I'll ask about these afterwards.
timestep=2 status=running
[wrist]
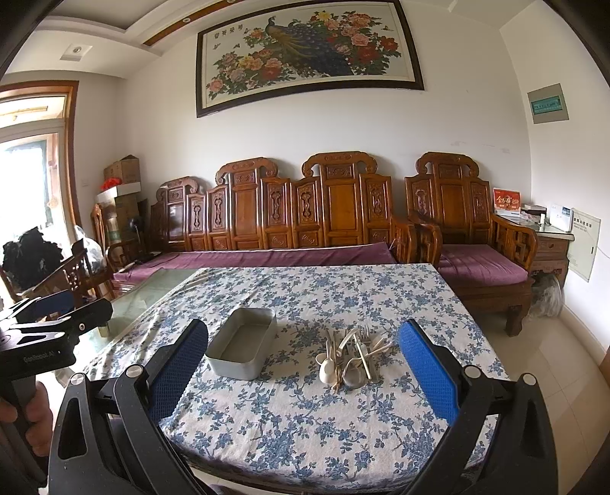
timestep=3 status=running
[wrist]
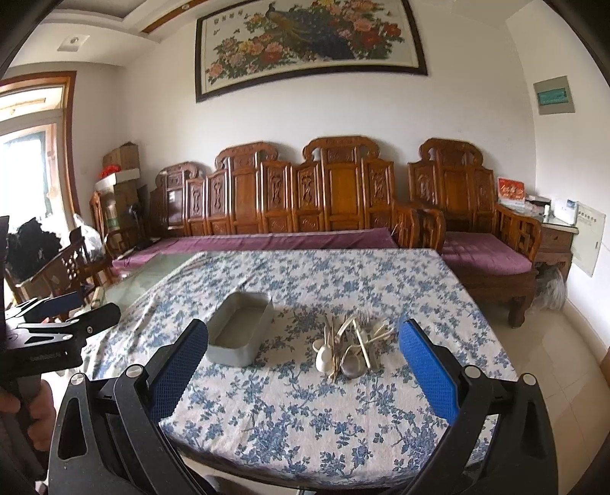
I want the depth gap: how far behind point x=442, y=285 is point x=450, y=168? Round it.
By about 0.7m.

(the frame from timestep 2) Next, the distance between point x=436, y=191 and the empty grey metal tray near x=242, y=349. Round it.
roughly 1.5m

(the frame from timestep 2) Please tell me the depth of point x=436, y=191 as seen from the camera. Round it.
It's roughly 1.4m from the lens.

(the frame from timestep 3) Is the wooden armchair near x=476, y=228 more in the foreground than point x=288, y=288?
nope

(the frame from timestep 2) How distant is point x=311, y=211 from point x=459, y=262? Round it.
Somewhere around 1.0m.

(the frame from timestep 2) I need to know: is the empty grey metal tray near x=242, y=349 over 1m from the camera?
nope

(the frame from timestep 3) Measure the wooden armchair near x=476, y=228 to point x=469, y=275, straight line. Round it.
The distance is about 0.7m.

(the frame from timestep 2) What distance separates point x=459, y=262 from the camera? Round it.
The depth is 1.1m.

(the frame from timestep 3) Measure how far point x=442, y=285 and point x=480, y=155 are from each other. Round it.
I'd say 1.3m.

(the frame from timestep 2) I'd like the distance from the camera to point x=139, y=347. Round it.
0.5m, roughly.

